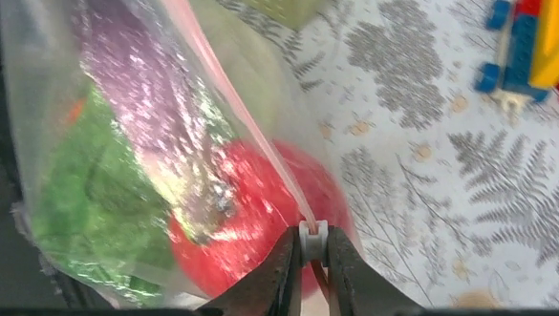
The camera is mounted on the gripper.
**Find how much deeper pixel (412, 257) is than pixel (197, 204) in this image. (in inches) Round it. Leave out the unit.**
8

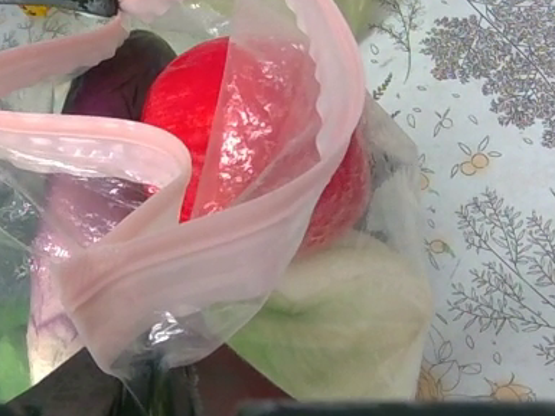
**Find how much deeper pixel (470, 161) is than pixel (238, 362) in this image. (in inches) Round it. Leave out the unit.**
12

